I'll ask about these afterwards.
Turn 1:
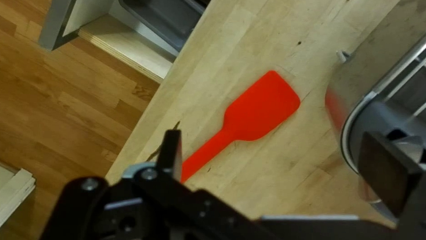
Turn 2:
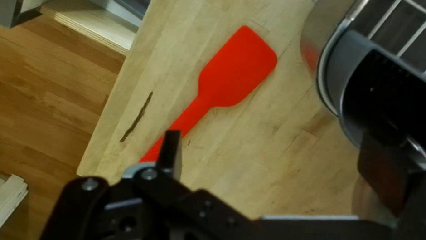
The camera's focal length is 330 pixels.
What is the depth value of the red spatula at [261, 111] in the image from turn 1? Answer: 36.3 cm
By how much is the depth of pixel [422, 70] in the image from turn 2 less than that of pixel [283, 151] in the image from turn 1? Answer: 10.8 cm
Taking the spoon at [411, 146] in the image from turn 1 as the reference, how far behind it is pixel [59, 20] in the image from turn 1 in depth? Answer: 20.7 cm
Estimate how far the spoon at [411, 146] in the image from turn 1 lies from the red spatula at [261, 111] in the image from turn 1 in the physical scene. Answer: 19.8 cm
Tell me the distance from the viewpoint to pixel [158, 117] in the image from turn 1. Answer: 38.9 cm
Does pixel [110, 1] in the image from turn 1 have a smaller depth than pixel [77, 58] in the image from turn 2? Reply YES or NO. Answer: YES
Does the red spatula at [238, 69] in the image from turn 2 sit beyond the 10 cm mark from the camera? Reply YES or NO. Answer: YES
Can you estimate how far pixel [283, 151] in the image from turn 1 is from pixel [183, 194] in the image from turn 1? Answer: 30.8 cm
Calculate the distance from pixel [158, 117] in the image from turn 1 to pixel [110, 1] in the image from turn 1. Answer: 23.2 cm
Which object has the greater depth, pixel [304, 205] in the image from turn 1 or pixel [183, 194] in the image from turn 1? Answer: pixel [304, 205] in the image from turn 1
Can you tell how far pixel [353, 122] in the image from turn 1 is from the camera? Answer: 23.3 cm
